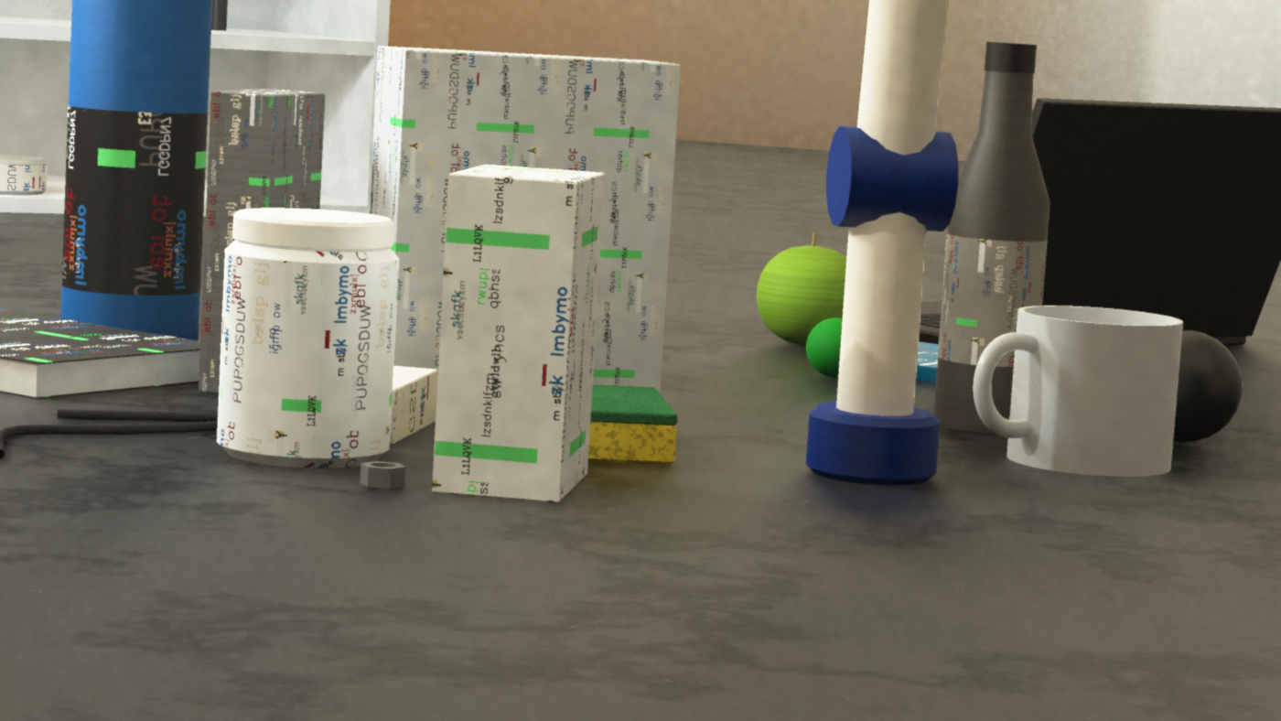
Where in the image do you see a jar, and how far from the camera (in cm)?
[307,338], 144.7 cm

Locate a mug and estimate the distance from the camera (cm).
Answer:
(1087,390), 159.0 cm

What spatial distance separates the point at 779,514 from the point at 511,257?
0.18 meters

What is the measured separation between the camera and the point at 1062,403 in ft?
5.23

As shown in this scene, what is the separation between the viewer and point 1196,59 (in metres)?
4.94

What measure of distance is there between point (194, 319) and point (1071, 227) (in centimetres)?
66.6

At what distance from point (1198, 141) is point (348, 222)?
91.7cm

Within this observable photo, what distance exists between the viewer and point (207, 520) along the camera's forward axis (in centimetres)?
130.5

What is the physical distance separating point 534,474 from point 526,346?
62mm

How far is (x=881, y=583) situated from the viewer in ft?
4.12

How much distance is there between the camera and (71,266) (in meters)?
1.84

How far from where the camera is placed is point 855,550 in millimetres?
1328

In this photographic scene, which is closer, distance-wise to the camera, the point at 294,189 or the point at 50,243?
the point at 294,189

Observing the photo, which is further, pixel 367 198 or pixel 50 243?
pixel 367 198

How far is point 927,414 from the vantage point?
1537mm

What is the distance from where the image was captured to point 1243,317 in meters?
2.30

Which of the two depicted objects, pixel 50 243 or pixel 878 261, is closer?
pixel 878 261

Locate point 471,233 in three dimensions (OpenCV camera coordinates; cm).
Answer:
(-8.1, -6.1, 139.4)

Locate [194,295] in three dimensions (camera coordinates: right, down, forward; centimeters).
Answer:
(-28.6, -4.1, 186.1)
